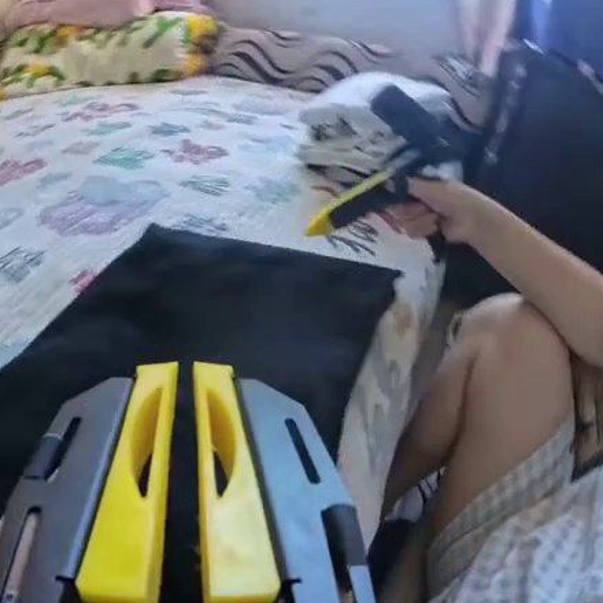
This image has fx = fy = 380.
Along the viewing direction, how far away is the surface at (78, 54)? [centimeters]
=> 130.3
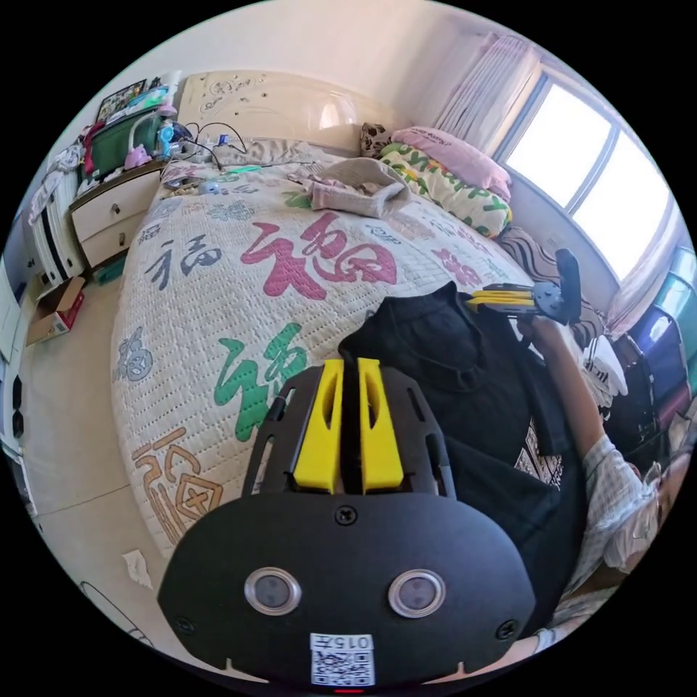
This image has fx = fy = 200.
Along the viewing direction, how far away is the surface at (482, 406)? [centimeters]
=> 24.8
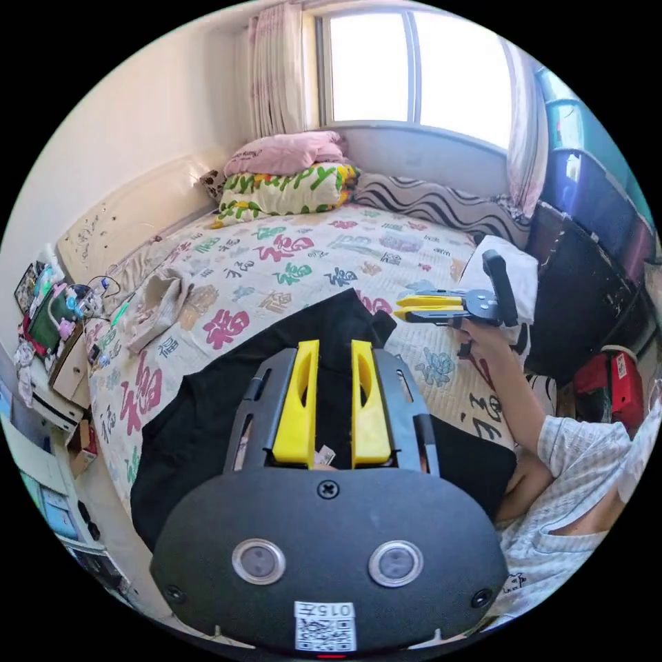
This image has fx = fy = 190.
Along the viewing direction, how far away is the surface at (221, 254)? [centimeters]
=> 79.1
